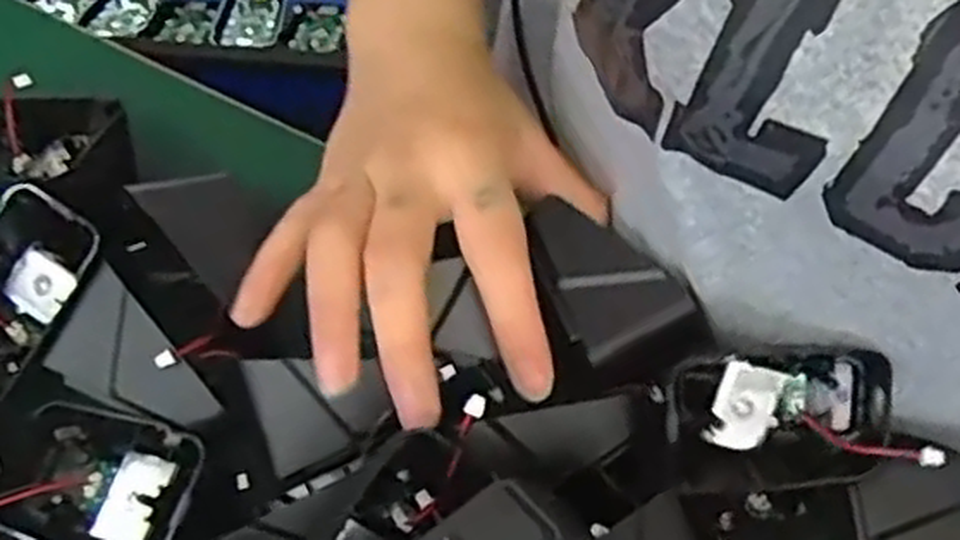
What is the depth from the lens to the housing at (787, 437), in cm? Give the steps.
Opposite edges: (665, 425), (890, 413)
Actual span across the line of sight ≈ 7.1 cm
Span in pixels = √((890 - 665)² + (425 - 413)²) = 225 px
Focal length ≈ 970 px
Distance = focal length × actual span / span in pixels = 970 × 7.1 / 225 = 30.6 cm
